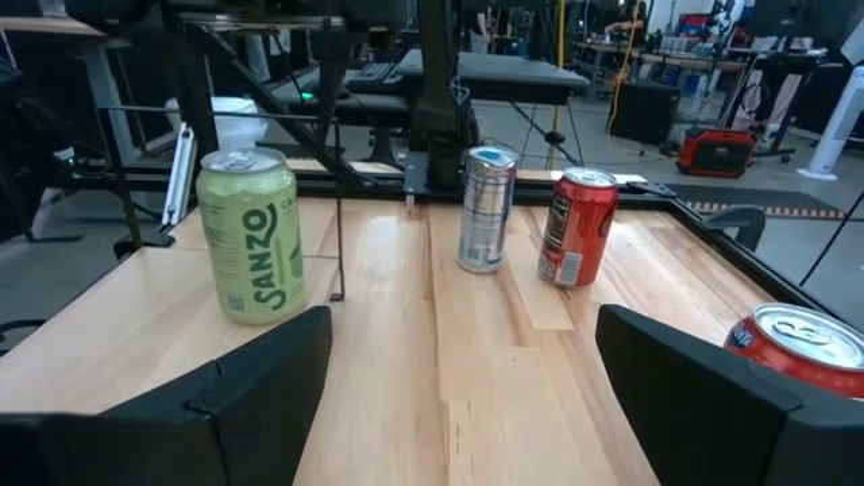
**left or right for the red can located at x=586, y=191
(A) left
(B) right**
(B)

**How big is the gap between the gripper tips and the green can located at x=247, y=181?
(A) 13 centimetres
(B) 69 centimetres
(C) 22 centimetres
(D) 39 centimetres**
(C)

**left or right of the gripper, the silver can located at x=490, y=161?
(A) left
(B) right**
(B)

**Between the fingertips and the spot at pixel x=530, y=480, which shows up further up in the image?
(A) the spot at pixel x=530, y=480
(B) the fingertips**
(B)

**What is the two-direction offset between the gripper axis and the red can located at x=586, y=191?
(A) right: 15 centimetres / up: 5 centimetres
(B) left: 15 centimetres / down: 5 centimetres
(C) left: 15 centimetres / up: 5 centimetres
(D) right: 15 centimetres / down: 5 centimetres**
(D)

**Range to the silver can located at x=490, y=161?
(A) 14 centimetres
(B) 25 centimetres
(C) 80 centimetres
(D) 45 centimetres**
(D)

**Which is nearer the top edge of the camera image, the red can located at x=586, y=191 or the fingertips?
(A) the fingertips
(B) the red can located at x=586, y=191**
(B)

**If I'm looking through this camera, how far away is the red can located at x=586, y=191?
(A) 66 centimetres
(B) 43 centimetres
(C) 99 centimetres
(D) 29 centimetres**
(B)

